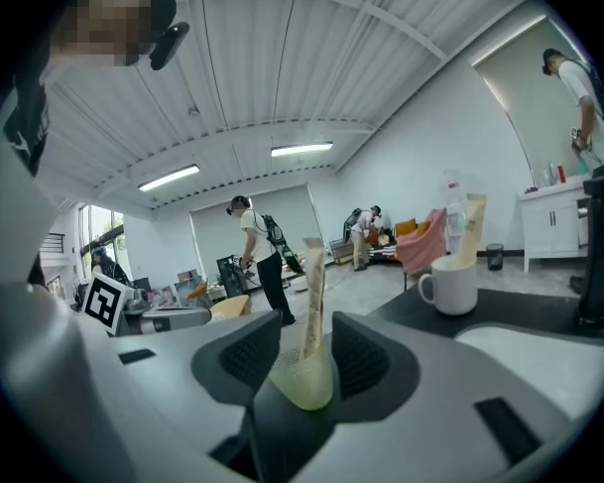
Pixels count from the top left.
Farther one, the spot at [221, 157] or the spot at [335, 200]?
(A) the spot at [335, 200]
(B) the spot at [221, 157]
(A) the spot at [335, 200]

Farther one, the spot at [171, 297] or the spot at [229, 157]?
(A) the spot at [171, 297]
(B) the spot at [229, 157]
(A) the spot at [171, 297]

Farther one, the spot at [430, 242] or the spot at [285, 210]?
(A) the spot at [285, 210]
(B) the spot at [430, 242]
(A) the spot at [285, 210]

At what distance from the camera does the spot at [372, 153] appear?
(A) 303 cm
(B) 507 cm
(A) 303 cm

Between the spot at [171, 297] and the spot at [372, 153], how far is it?
(A) 389 cm
(B) 640 cm
(B) 640 cm

